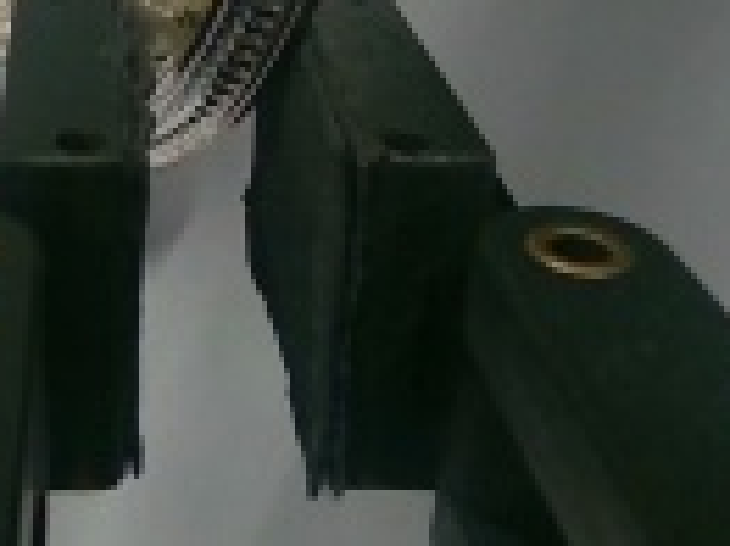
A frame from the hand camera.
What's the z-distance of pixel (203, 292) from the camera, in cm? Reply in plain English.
The distance between the lens and pixel (203, 292) is 14.2 cm.
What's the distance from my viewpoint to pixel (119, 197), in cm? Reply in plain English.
Pixel (119, 197) has a depth from the camera of 8.2 cm.
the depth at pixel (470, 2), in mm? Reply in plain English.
Seen from the camera, pixel (470, 2) lies at a depth of 151 mm.
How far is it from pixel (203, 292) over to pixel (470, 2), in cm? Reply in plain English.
Taking depth into account, pixel (203, 292) and pixel (470, 2) are 4.9 cm apart.
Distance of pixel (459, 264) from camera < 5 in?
Yes.
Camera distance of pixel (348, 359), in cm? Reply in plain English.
From the viewpoint of this photo, pixel (348, 359) is 8.9 cm away.
